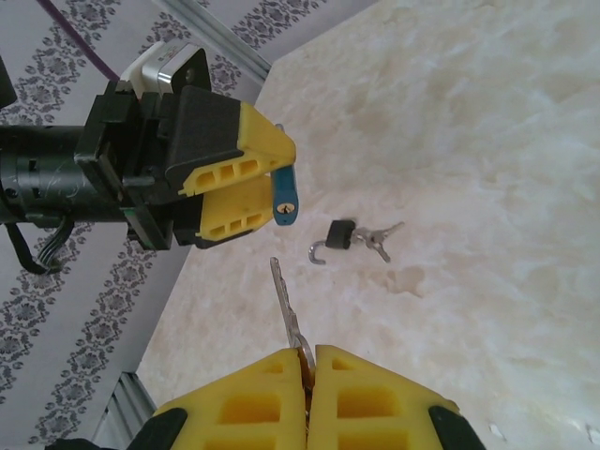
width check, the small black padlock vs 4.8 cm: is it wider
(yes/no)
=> no
